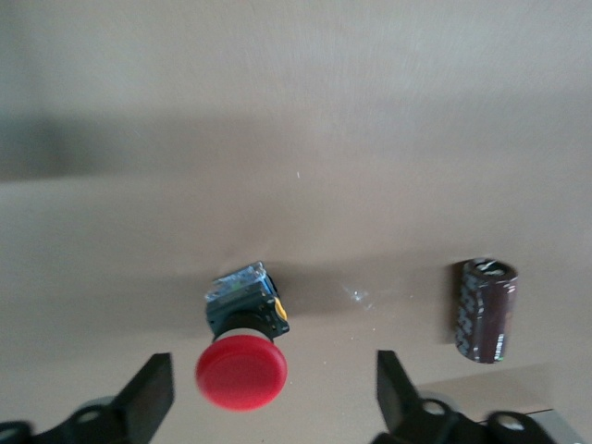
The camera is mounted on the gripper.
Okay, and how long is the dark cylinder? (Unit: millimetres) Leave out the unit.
66
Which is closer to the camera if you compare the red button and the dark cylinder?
red button
